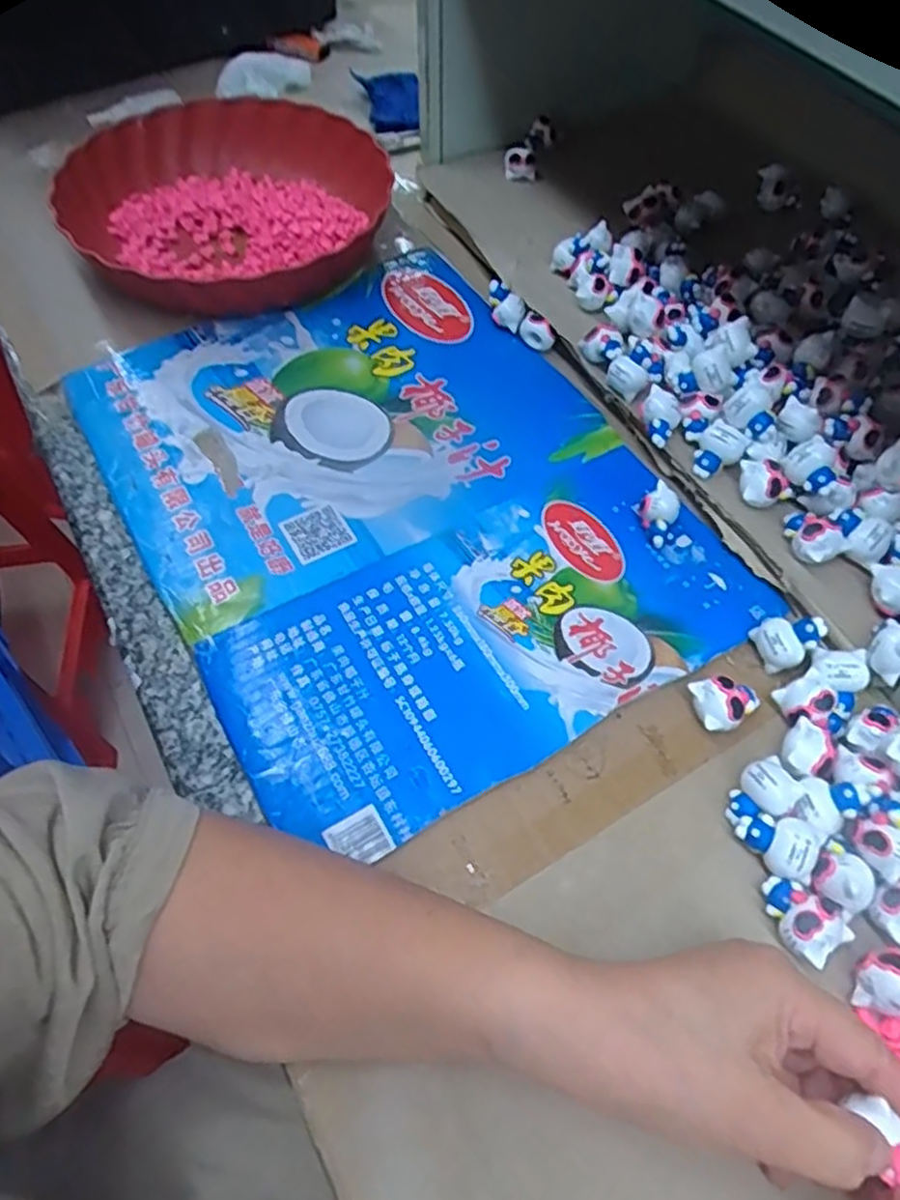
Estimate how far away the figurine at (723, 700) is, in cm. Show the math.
Endpoints: (691, 702), (760, 702)
Actual size ≈ 3.4 cm
Size in pixels = 760 - 691 = 69 px
Focal length ≈ 730 px
Distance from the camera = focal length × actual size / size in pixels = 730 × 3.4 / 69 = 36.0 cm
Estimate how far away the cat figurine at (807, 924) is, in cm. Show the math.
Endpoints: (764, 881), (850, 943)
Actual size ≈ 4.4 cm
Size in pixels = √((850 - 764)² + (943 - 881)²) = 106 px
Distance from the camera = focal length × actual size / size in pixels = 730 × 4.4 / 106 = 30.3 cm
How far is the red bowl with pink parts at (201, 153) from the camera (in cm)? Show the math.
Endpoints: (49, 204), (392, 189)
Actual size ≈ 26.8 cm
Size in pixels = √((392 - 49)² + (204 - 189)²) = 343 px
Distance from the camera = focal length × actual size / size in pixels = 730 × 26.8 / 343 = 57.0 cm
